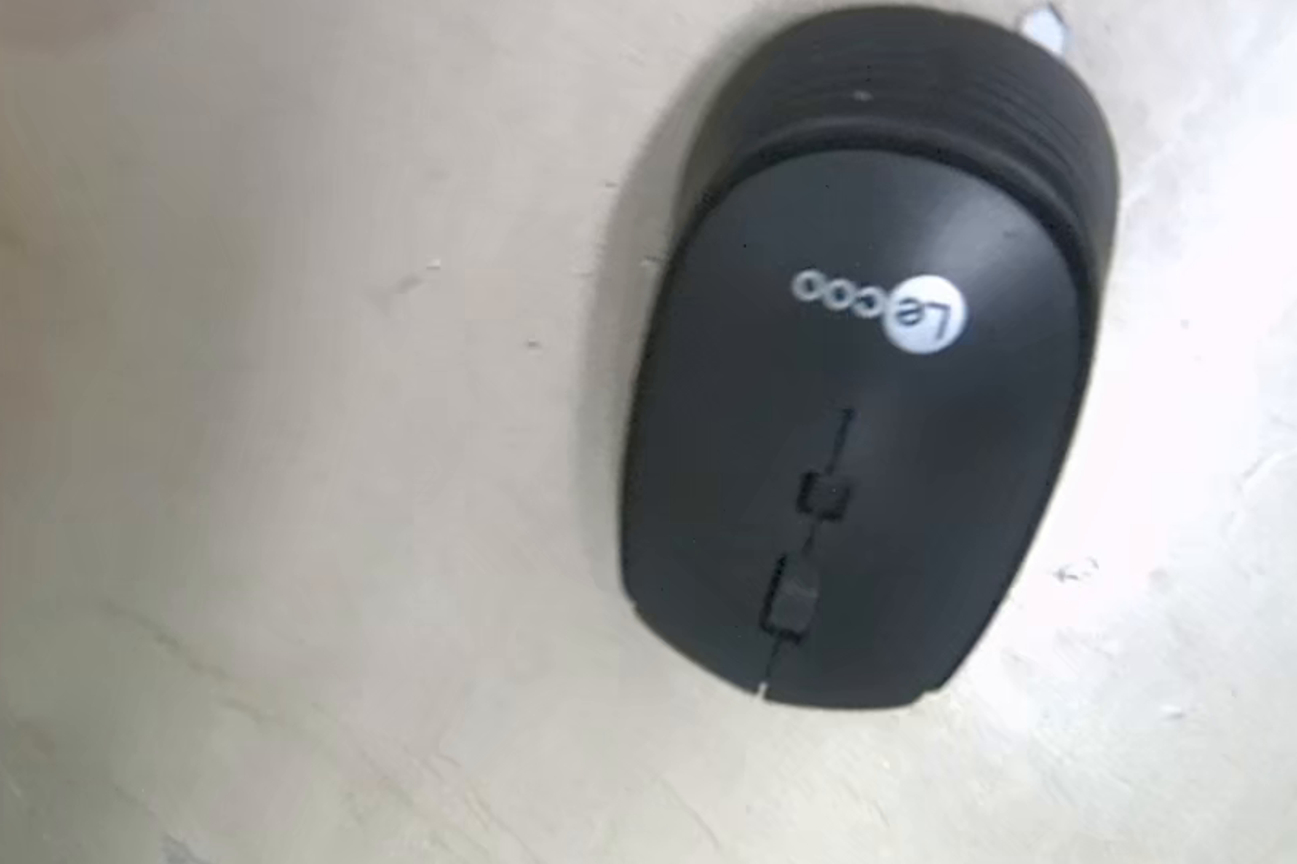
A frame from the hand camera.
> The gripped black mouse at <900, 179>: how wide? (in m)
0.054
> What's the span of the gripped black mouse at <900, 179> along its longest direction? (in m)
0.093
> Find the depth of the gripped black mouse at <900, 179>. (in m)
0.127
